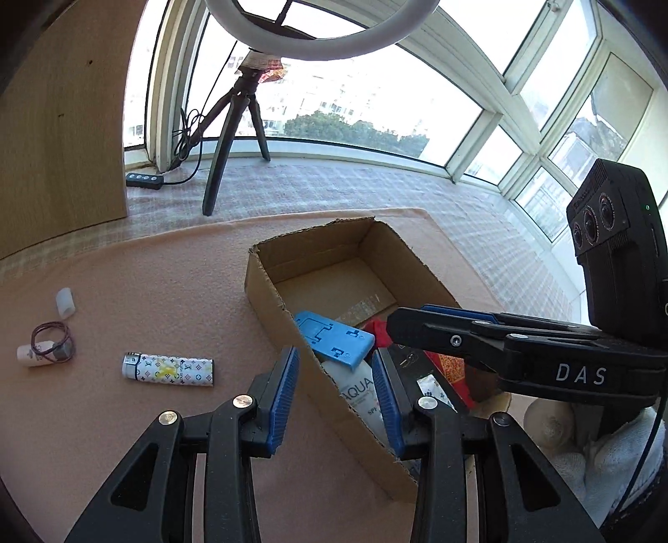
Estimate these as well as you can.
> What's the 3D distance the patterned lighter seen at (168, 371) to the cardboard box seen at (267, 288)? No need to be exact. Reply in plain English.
Straight line: 11 centimeters.
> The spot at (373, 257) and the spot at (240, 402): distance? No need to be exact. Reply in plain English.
Close to 27 centimeters.
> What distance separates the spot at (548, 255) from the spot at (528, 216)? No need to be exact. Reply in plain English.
It comes to 32 centimeters.
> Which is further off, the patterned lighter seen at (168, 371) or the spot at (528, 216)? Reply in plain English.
I'd go with the spot at (528, 216).
